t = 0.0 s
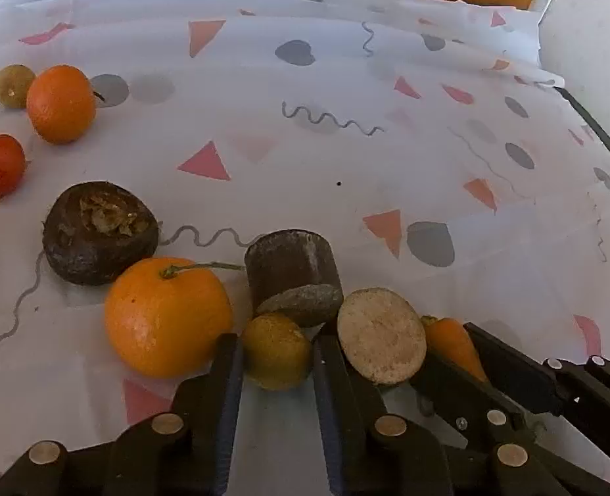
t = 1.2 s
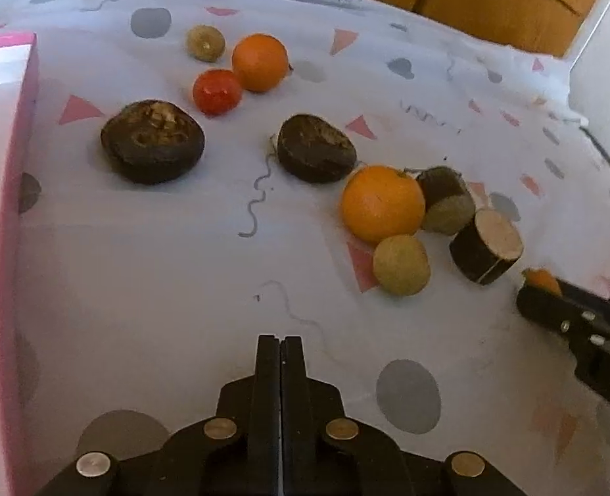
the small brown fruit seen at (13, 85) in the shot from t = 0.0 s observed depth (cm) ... 17
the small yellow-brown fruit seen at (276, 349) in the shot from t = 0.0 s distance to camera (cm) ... 12
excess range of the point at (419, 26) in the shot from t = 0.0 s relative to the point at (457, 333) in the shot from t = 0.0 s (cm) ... 25
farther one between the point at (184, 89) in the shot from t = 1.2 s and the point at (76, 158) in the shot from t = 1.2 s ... point at (184, 89) in the shot from t = 1.2 s
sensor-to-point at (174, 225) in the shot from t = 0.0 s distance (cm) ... 16
